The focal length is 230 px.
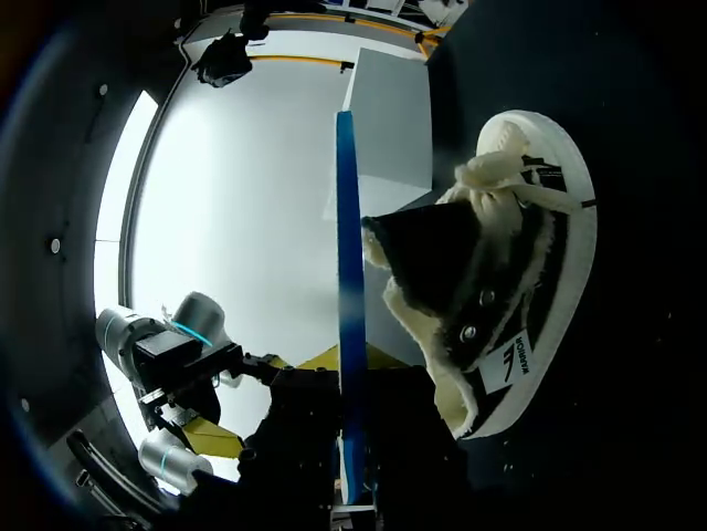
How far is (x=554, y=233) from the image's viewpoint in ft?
0.29

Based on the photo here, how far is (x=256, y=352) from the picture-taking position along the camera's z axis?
1.44m

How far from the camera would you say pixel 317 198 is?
1508mm

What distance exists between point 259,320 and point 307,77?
6.273 feet

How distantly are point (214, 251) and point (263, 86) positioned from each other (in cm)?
137.4

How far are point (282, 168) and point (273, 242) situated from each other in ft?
1.69

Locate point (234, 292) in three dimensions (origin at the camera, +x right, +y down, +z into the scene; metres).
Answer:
(-0.818, 0.200, 1.429)

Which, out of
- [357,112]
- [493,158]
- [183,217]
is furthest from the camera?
[183,217]

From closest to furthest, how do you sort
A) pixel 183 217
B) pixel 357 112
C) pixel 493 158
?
pixel 493 158 → pixel 357 112 → pixel 183 217

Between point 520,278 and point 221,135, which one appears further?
point 221,135

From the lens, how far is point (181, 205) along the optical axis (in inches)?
52.85

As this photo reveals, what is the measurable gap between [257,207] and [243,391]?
1.31m

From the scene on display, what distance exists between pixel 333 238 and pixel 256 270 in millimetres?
554

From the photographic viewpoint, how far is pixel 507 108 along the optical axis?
0.518ft

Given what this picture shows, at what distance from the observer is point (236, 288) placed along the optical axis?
1.43 m

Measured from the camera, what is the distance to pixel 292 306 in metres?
1.49

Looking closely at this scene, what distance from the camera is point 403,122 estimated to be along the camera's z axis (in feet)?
1.04

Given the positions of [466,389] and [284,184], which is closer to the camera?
[466,389]

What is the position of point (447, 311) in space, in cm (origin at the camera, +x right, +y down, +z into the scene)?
(4.0, 2.1, 9.3)

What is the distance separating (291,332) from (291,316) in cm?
10.8

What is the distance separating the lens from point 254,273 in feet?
4.76

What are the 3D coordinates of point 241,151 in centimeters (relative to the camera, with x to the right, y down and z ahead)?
(-82.2, -80.9, 140.2)

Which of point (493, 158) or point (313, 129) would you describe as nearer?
point (493, 158)
